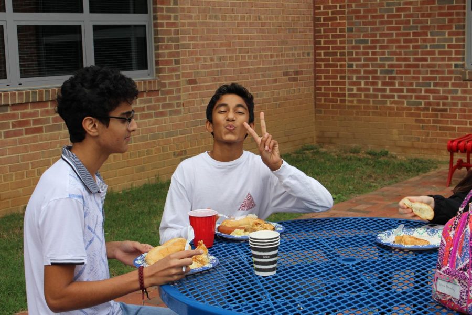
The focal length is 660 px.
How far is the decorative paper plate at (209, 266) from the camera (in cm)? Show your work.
Edges: (133, 262), (217, 265)
True span ≈ 34.5 cm
Span in pixels = √((217 - 133)² + (265 - 262)²) = 84 px
Distance = focal length × true span / span in pixels = 660 × 34.5 / 84 = 271.1 cm
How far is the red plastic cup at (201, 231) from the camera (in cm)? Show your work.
Edges: (207, 209), (207, 248)
True span ≈ 17.2 cm
Span in pixels = 248 - 209 = 39 px
Distance = focal length × true span / span in pixels = 660 × 17.2 / 39 = 291.1 cm
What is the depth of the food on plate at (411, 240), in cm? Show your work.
Edges: (394, 240), (429, 242)
True span ≈ 15.8 cm
Span in pixels = √((429 - 394)² + (242 - 240)²) = 35 px
Distance = focal length × true span / span in pixels = 660 × 15.8 / 35 = 297.9 cm
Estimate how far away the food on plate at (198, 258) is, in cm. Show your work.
Edges: (201, 240), (191, 269)
True span ≈ 12.3 cm
Span in pixels = √((201 - 191)² + (269 - 240)²) = 31 px
Distance = focal length × true span / span in pixels = 660 × 12.3 / 31 = 261.9 cm
